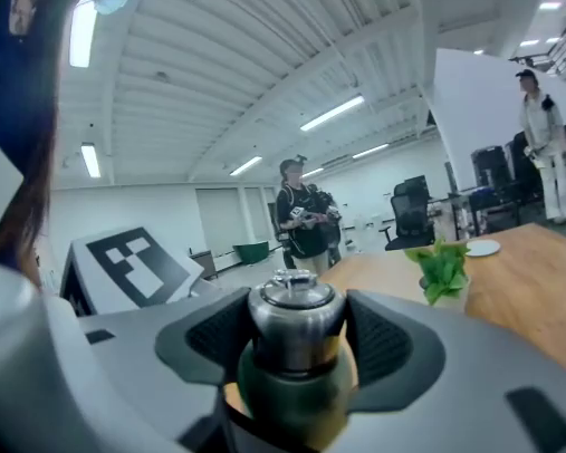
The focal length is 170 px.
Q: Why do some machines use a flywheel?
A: A flywheel stores rotational energy and helps keep a machine's speed steady.
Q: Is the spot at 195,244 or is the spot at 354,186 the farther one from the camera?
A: the spot at 354,186
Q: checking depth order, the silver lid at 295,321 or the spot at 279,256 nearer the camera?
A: the silver lid at 295,321
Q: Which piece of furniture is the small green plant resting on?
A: The wooden table
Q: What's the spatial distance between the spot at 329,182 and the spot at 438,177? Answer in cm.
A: 315 cm
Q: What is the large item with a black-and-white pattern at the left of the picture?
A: A square marker panel
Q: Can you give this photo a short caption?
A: Gripper at work in a bright office
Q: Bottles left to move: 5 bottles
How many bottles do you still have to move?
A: There are 5 bottles left to move.
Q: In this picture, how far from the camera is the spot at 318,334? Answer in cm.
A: 7 cm
